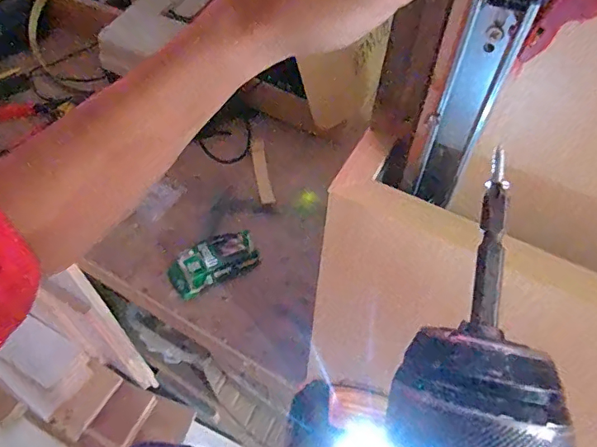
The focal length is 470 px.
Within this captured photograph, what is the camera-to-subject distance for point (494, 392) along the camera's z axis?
0.372 ft

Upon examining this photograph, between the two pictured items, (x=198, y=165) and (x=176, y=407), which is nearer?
(x=198, y=165)

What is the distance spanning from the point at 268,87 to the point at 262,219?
0.709 feet

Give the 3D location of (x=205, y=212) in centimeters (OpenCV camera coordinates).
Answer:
(-15.2, -2.0, 74.8)

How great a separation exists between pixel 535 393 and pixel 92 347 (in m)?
1.244

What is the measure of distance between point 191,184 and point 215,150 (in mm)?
69

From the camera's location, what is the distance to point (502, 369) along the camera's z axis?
11.5 cm

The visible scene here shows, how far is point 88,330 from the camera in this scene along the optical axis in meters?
1.167

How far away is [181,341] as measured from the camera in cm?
103.6

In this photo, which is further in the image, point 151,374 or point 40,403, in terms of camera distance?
point 151,374

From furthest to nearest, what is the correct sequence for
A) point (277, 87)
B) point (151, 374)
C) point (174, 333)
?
point (151, 374)
point (174, 333)
point (277, 87)

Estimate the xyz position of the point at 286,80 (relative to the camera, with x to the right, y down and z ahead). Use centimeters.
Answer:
(-2.1, -23.4, 74.2)

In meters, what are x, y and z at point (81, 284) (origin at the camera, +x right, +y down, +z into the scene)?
(-0.517, 0.140, 1.098)

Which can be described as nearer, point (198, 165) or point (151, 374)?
point (198, 165)

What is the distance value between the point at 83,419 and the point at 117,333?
0.220m

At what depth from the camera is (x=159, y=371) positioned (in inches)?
52.30

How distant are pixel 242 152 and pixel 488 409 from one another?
69.7cm

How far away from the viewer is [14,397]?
3.672 feet

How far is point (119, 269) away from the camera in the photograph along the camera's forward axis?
2.323ft

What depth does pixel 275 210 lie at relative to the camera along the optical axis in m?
0.767

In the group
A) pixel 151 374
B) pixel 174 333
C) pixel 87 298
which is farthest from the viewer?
pixel 151 374

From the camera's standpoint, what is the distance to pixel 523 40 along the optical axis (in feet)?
0.661
